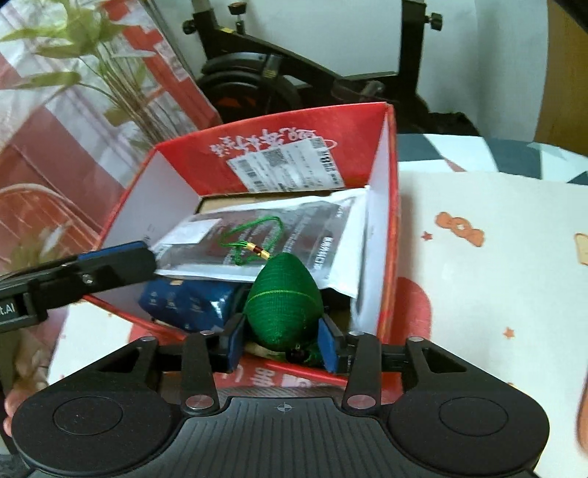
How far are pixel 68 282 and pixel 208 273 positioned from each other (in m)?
0.143

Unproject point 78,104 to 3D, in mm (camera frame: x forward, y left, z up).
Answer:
(401, 437, 328)

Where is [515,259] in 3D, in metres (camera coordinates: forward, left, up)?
(0.211, -0.248, -0.003)

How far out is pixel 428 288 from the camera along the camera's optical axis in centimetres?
24.2

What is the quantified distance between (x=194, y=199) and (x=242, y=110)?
2.004 feet

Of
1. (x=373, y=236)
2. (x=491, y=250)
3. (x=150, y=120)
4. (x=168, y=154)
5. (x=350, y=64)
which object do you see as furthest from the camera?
(x=350, y=64)

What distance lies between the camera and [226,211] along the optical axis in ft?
1.087

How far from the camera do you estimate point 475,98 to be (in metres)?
0.736

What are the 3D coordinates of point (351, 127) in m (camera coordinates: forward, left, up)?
(0.237, -0.068, 0.124)

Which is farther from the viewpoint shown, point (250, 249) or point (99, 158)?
point (99, 158)

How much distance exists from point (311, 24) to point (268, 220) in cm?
91.7

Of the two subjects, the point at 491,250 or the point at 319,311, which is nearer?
the point at 319,311

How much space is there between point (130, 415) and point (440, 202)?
33.5 centimetres

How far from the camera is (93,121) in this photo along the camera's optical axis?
17.70 inches

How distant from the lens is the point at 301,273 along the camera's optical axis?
143mm

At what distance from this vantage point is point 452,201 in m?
0.274

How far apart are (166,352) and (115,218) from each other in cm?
26.8

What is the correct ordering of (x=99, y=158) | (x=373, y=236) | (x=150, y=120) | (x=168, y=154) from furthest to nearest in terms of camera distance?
1. (x=150, y=120)
2. (x=99, y=158)
3. (x=168, y=154)
4. (x=373, y=236)

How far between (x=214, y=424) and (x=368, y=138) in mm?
266

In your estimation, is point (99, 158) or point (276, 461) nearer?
point (276, 461)

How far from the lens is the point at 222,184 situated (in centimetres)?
37.1

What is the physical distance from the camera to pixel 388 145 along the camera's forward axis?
0.185m

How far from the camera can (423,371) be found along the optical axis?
2.46 inches
